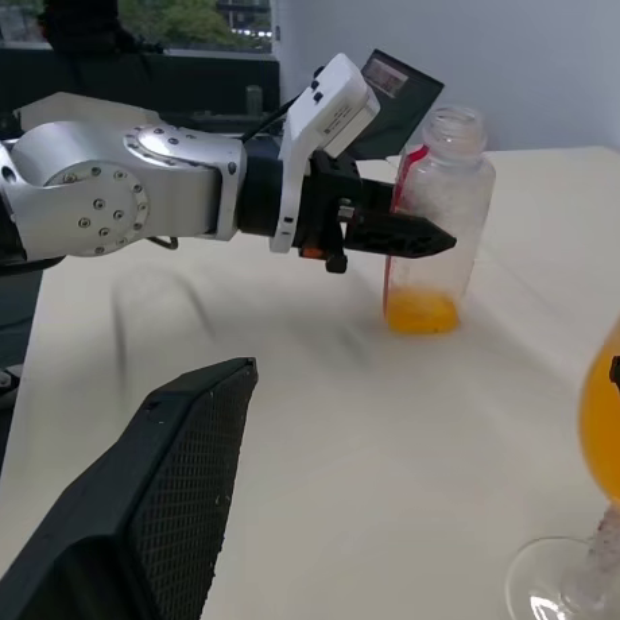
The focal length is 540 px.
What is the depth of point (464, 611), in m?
0.23
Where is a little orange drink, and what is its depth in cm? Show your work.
Pixel: (422, 312)
Endpoints: (384, 308), (458, 313)
Size in pixels = sqrt((458 - 384)**2 + (313 - 308)**2) = 74 px
Real size ~ 5.7 cm
Depth = focal length * real size / size in pixels = 540 * 5.7 / 74 = 41.6 cm
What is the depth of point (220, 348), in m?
0.35
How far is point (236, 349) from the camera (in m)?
0.35
